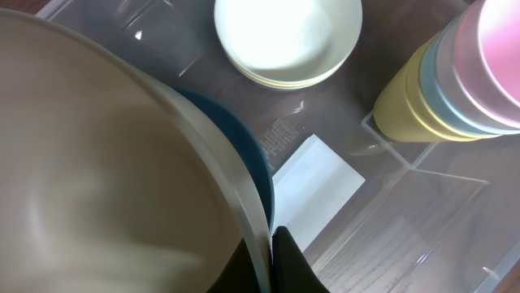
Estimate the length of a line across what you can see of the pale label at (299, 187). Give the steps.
True span ≈ 7.2 cm
Edge pixels: (279, 169), (333, 216)
Span in pixels = √((333 − 279)² + (216 − 169)²) = 72 px
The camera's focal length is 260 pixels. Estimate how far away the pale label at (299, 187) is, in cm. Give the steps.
Depth = focal length × true span / span in pixels = 260 × 7.2 / 72 = 26.0 cm
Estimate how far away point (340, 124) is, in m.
0.279
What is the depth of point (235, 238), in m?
0.128
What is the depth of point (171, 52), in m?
0.286
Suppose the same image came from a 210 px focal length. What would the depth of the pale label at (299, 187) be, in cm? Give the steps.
Depth = focal length × true span / span in pixels = 210 × 7.2 / 72 = 21.0 cm
